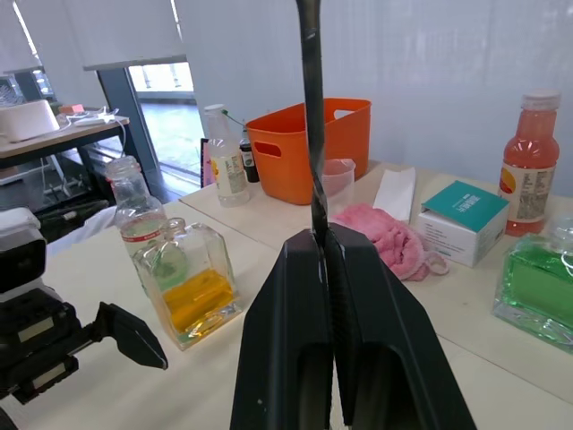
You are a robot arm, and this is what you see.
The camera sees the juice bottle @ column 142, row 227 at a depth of 44 cm.
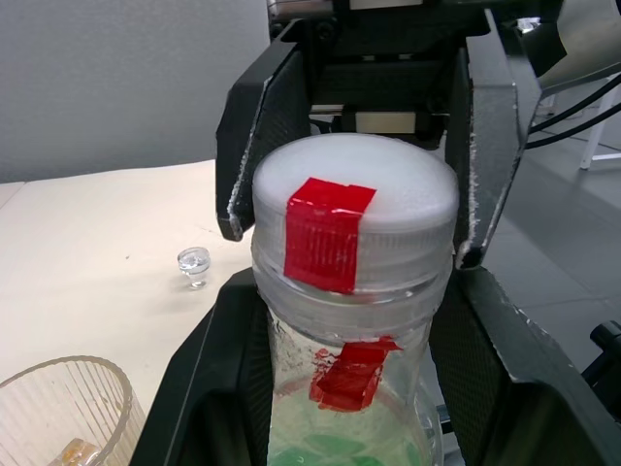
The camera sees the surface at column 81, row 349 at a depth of 29 cm.
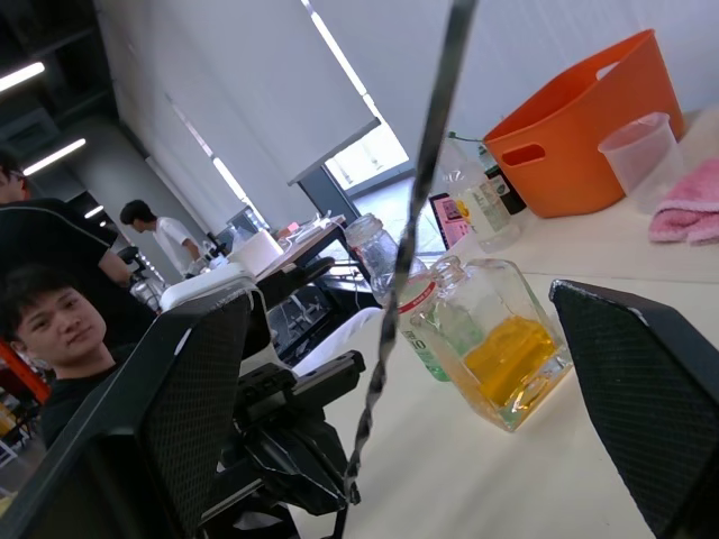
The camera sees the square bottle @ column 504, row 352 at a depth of 36 cm.
